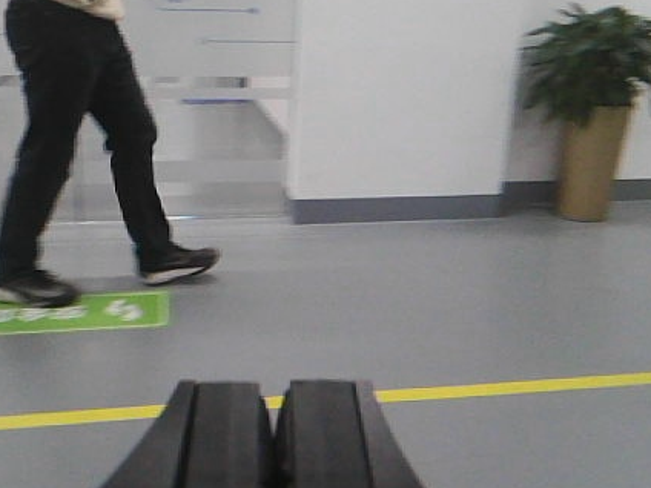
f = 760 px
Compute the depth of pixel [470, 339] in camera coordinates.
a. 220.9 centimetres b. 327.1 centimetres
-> a. 220.9 centimetres
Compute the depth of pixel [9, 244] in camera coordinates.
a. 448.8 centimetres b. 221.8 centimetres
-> b. 221.8 centimetres
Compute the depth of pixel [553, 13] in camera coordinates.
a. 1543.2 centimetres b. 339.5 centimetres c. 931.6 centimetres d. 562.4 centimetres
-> b. 339.5 centimetres
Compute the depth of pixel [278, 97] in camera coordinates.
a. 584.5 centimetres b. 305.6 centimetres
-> b. 305.6 centimetres
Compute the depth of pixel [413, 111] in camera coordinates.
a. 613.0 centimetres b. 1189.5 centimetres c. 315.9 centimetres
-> c. 315.9 centimetres
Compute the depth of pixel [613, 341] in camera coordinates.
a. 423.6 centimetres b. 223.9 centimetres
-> b. 223.9 centimetres
